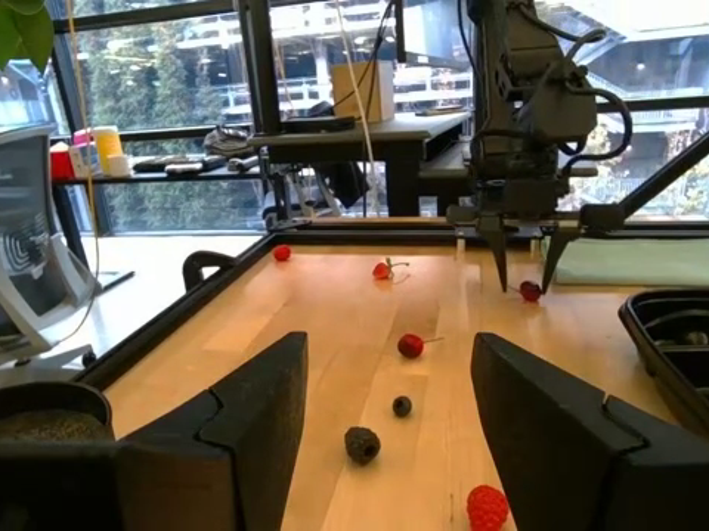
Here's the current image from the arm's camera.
How far are the berry located at x=532, y=289 and the point at x=461, y=180 from each other in cm? No need to be exact.
64 cm.

How far back from the lens is the point at x=461, y=180 in cm? No need to be exact.
117 cm.

Relative to the camera, is the berry located at x=532, y=289 nearer than the point at x=584, y=365? (Y/N)
N.

How far apart are the point at x=33, y=244 and the point at x=584, y=365 in real space, point to point in cm? No need to be exact.
193 cm.

What distance is the point at x=33, y=244 from the camera at in cm? No need to be exact.
176 cm.

For this image, determine the depth of the point at x=299, y=250. Measure in cm. No need to be exact.
84 cm.

Of the two, the point at x=457, y=263 and the point at x=381, y=149, which one is farther back?
The point at x=381, y=149.

